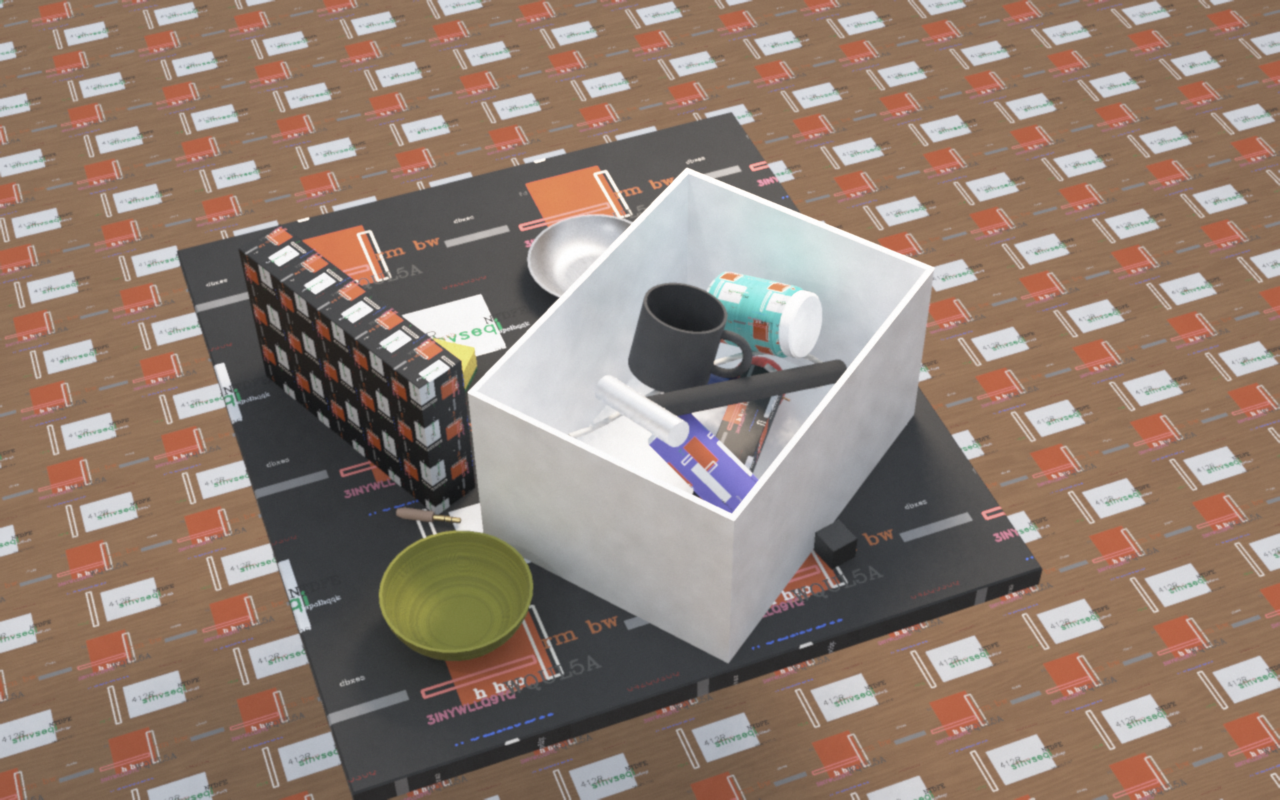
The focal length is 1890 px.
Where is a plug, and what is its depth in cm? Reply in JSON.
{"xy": [425, 515], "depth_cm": 199.1}
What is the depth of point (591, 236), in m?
2.288
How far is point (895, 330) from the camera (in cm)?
190.8
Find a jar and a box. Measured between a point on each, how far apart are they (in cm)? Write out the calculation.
Jar: at (769, 314), depth ≈ 195.1 cm
Box: at (360, 368), depth ≈ 194.1 cm
Gap across the image ≈ 42.5 cm
Depth gap = 195.1 - 194.1 = 1.0 cm
Distance = sqrt(gap across the image^2 + depth gap^2) = sqrt(42.5^2 + 1.0^2) = 42.5 cm
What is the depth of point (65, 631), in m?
2.983
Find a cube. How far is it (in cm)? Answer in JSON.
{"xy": [835, 544], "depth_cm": 193.3}
